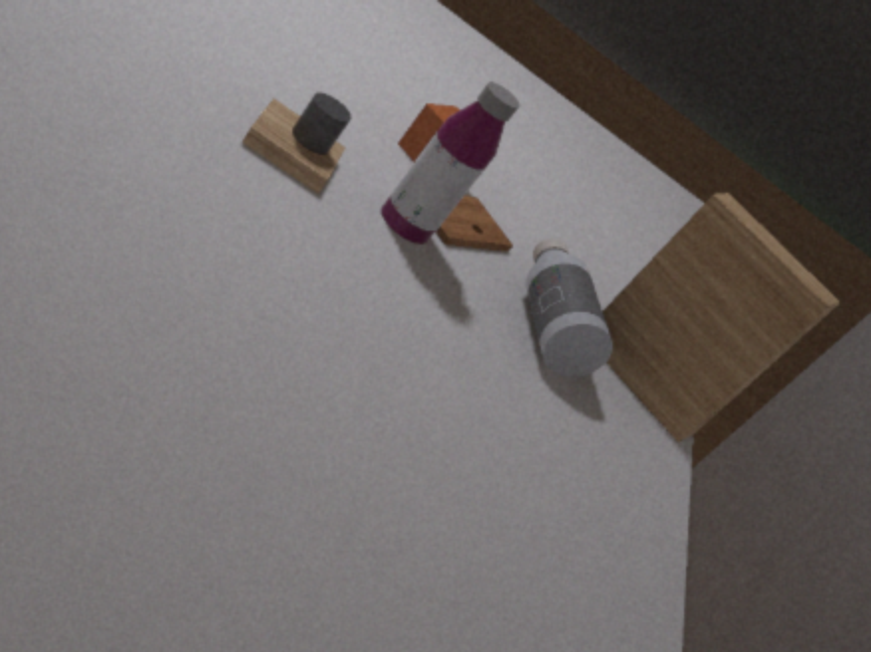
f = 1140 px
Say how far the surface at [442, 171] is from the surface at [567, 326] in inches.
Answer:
6.0 inches
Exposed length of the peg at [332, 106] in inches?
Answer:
1.3 inches
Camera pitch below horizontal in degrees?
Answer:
28°
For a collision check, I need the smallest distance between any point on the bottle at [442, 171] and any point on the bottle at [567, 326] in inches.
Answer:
3.3 inches
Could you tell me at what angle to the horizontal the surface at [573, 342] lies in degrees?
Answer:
90°
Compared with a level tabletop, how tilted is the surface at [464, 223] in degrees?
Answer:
2°
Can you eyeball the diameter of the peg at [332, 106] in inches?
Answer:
1.4 inches
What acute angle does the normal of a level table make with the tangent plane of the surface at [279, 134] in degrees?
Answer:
89°
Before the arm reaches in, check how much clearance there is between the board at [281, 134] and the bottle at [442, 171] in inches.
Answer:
2.0 inches
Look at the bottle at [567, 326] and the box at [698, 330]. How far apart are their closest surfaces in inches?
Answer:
0.6 inches
